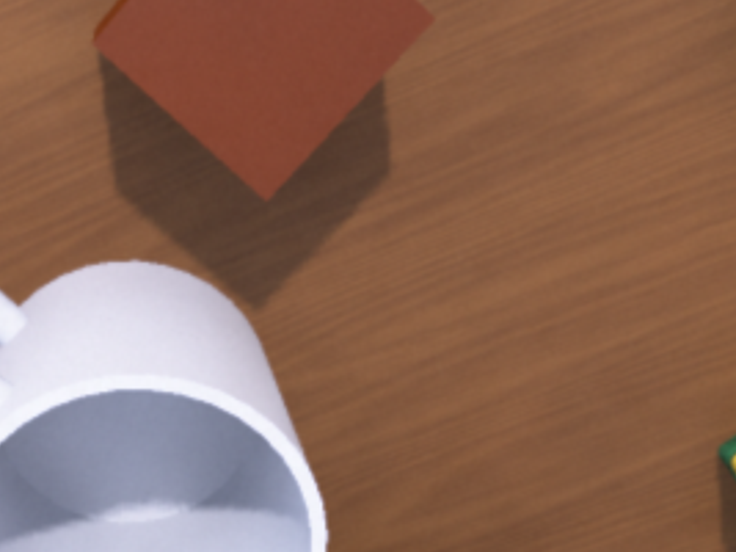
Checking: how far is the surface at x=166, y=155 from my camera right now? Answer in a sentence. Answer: The surface at x=166, y=155 is at a depth of 259 mm.
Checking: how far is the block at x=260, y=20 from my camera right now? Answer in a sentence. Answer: The block at x=260, y=20 is at a depth of 208 mm.
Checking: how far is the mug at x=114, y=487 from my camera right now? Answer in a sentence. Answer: The mug at x=114, y=487 is at a depth of 277 mm.
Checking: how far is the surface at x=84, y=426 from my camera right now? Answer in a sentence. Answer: The surface at x=84, y=426 is at a depth of 270 mm.
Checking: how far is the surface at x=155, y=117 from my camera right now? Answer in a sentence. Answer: The surface at x=155, y=117 is at a depth of 255 mm.
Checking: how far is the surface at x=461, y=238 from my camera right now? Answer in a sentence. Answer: The surface at x=461, y=238 is at a depth of 284 mm.
